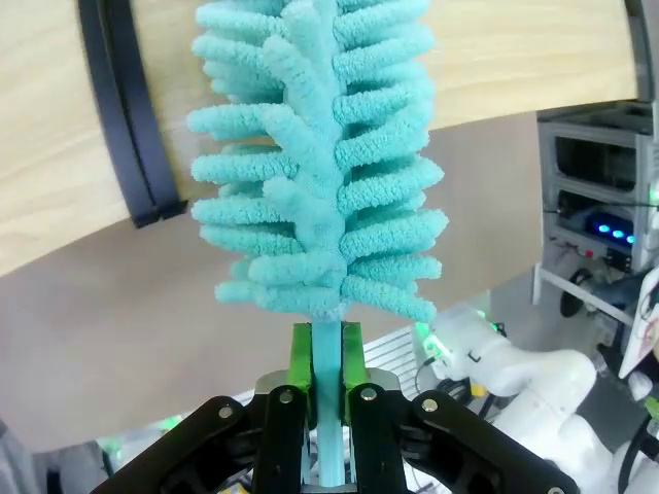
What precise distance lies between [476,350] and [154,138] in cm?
78.7

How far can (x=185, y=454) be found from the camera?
7.9 centimetres

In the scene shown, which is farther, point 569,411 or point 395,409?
point 569,411

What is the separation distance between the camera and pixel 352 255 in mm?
114

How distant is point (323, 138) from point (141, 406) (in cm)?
56.2

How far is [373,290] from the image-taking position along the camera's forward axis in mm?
116

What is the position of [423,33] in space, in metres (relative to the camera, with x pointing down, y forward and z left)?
(-0.068, 0.098, -0.032)

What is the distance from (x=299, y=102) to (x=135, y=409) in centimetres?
57.4

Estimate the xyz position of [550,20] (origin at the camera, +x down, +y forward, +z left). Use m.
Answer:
(-0.193, 0.221, -0.188)

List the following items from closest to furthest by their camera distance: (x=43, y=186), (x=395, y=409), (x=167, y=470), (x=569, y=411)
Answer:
(x=167, y=470)
(x=395, y=409)
(x=43, y=186)
(x=569, y=411)

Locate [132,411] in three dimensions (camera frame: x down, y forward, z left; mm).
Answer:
(247, 504, 299)

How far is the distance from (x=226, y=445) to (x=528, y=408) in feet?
2.421

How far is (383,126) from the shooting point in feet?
0.341

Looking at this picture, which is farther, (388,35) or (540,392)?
(540,392)

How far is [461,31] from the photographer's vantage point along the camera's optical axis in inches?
7.73

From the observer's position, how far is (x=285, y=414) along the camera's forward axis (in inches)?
3.79

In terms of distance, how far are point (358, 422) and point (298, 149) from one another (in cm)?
7.5

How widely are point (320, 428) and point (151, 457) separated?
0.217 feet

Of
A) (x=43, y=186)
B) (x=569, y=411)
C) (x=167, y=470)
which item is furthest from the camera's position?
(x=569, y=411)

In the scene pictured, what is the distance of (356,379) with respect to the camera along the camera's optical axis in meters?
0.114

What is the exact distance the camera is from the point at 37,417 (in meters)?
0.444

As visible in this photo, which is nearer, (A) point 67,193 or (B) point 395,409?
(B) point 395,409

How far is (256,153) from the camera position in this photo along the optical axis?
0.105 metres
